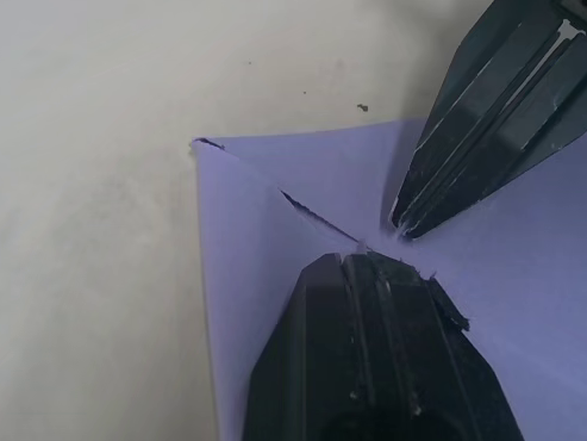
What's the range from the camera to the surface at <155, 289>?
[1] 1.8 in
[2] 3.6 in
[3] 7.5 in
[2] 3.6 in
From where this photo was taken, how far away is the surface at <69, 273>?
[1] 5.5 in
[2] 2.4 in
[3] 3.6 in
[3] 3.6 in
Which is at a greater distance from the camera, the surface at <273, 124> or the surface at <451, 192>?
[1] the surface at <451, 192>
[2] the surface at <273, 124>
[2] the surface at <273, 124>
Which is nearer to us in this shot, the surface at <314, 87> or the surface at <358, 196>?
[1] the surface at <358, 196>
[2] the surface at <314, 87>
[1] the surface at <358, 196>
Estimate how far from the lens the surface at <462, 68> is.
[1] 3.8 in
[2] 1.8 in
[1] 3.8 in
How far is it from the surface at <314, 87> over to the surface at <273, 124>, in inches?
0.7 in
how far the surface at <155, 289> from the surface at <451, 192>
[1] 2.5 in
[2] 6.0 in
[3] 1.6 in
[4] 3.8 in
[1] 2.5 in
